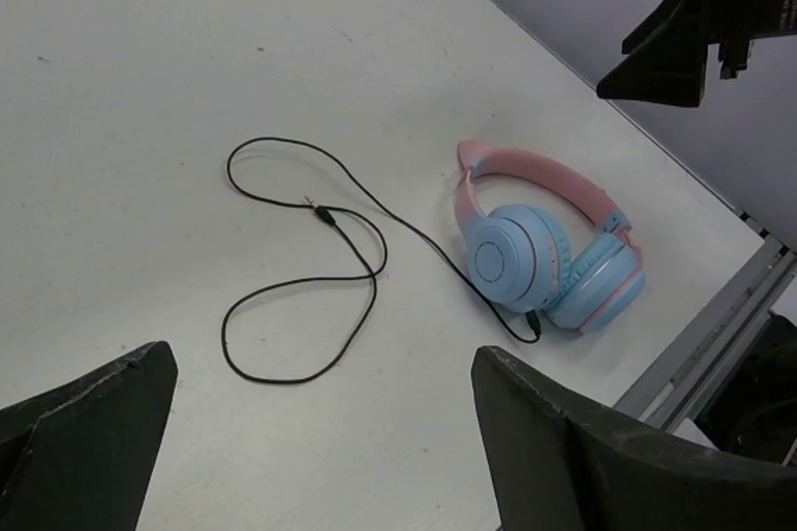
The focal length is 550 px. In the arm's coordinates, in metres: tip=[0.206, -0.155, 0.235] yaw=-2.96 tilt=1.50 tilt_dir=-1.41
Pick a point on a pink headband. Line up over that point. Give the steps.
Pink headband: at (482, 158)
Where the gripper would land: (229, 526)
Offset right in the picture ≈ 0.200 m
Offset up in the picture ≈ 0.342 m
Picture right, in the arm's axes = (cos(yaw), sin(yaw)) = (cos(-2.96), sin(-2.96)) = (-0.984, -0.181)
Picture up, in the arm's axes = (-sin(yaw), cos(yaw)) = (0.181, -0.984)
Move = offset right × picture right + offset up × picture up = 0.200 × (-0.984, -0.181) + 0.342 × (0.181, -0.984) = (-0.135, -0.373) m
New position = tip + move = (0.206, -0.155) + (-0.135, -0.373) = (0.071, -0.528) m
Length of the move = √((-0.135)² + (-0.373)²) = 0.397 m
Lined up to begin with (within 0.02 m)? 0.397 ≥ 0.02, so no
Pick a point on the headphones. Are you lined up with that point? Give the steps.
Headphones: at (523, 268)
Where the gripper would land: (229, 526)
Offset right in the picture ≈ 0.192 m
Offset up in the picture ≈ 0.182 m
Picture right, in the arm's axes = (cos(yaw), sin(yaw)) = (cos(-2.96), sin(-2.96)) = (-0.984, -0.181)
Picture up, in the arm's axes = (-sin(yaw), cos(yaw)) = (0.181, -0.984)
Move = offset right × picture right + offset up × picture up = 0.192 × (-0.984, -0.181) + 0.182 × (0.181, -0.984) = (-0.156, -0.214) m
New position = tip + move = (0.206, -0.155) + (-0.156, -0.214) = (0.050, -0.369) m
Length of the move = √((-0.156)² + (-0.214)²) = 0.265 m
Lined up (within 0.02 m)? 0.265 ≥ 0.02, so no
